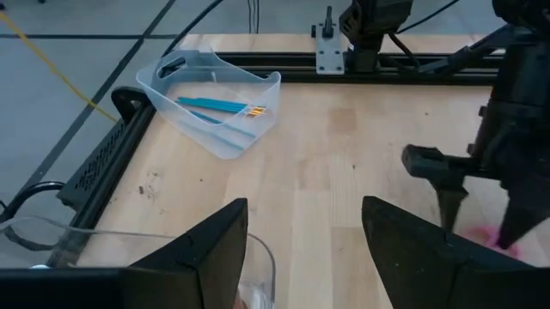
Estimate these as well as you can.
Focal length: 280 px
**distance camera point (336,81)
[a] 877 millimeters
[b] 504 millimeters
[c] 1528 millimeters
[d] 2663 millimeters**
[b] 504 millimeters

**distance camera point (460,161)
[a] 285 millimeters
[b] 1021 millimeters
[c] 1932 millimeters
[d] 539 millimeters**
[a] 285 millimeters

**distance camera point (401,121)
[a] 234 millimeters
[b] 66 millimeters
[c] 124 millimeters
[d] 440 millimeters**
[d] 440 millimeters

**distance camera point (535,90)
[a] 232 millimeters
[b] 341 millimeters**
[a] 232 millimeters

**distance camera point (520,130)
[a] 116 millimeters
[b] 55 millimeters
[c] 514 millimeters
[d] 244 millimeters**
[d] 244 millimeters

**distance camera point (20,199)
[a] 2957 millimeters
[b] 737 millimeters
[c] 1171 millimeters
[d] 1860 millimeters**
[c] 1171 millimeters

